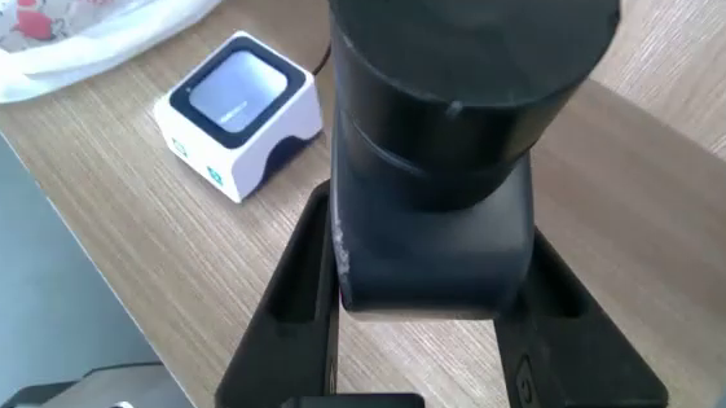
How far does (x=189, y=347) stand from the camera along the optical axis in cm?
30.7

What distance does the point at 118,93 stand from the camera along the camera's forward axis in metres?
0.42

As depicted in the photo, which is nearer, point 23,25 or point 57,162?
point 57,162

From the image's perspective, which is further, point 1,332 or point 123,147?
point 1,332

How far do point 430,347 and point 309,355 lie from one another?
252 millimetres

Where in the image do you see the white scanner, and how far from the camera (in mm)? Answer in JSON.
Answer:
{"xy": [237, 112], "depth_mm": 340}

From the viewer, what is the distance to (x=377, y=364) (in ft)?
0.99

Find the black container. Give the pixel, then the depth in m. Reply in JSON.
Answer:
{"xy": [443, 150], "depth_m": 0.056}

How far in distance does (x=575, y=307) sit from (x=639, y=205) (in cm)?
35.9

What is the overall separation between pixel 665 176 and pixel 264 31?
0.44m

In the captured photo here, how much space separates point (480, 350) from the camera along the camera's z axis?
0.31 meters

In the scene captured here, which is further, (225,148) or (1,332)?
(1,332)

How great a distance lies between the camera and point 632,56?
37.6 cm

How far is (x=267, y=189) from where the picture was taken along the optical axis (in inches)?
14.71

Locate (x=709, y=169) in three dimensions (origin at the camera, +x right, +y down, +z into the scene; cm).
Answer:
(31.2, -3.1, 37.2)

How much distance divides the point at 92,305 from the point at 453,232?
3.824ft

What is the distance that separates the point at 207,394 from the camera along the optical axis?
29.2 centimetres

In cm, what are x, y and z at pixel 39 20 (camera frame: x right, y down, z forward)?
(-35.4, -20.1, 47.2)

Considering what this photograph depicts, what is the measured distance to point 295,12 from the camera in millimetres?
502
